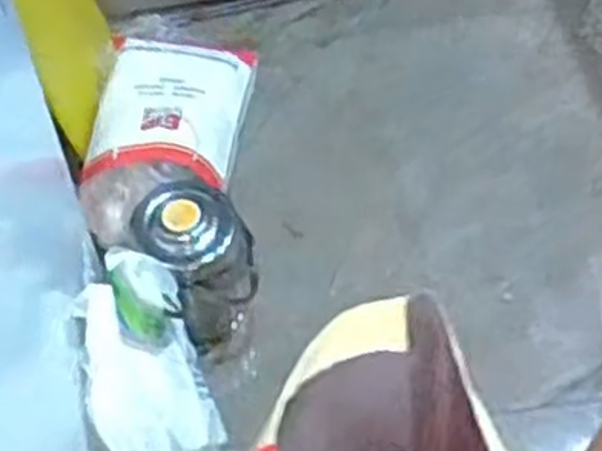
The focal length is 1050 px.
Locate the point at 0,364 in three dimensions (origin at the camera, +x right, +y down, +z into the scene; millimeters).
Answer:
(-348, 161, 1211)

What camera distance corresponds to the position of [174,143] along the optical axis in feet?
4.72

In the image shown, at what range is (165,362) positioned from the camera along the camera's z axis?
1.20 m

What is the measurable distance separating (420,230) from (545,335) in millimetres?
249

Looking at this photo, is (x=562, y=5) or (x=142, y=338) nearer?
(x=142, y=338)

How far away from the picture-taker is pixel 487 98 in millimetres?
1738

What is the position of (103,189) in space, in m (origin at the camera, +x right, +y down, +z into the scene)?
(-0.279, -0.051, 1.471)

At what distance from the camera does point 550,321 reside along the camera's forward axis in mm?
1555

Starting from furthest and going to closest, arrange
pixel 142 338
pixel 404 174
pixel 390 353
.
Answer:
pixel 404 174, pixel 142 338, pixel 390 353

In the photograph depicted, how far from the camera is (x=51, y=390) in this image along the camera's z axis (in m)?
1.23

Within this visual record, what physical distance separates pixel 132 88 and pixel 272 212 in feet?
0.92

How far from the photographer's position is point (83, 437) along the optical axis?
48.74 inches

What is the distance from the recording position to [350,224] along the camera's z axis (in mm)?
1631

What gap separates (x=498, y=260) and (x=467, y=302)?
9.4 cm

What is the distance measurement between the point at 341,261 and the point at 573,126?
447 millimetres

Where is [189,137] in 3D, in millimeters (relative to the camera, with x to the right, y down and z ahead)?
(-155, -122, 1447)

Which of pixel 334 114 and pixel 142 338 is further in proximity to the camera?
pixel 334 114

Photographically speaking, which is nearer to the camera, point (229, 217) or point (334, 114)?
point (229, 217)

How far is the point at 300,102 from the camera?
1.72 meters

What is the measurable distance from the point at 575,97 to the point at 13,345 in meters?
0.99

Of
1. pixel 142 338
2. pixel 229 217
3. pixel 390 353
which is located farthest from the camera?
pixel 229 217

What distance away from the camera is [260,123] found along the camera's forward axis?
1.68 m

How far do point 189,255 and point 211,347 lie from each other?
7.46 inches
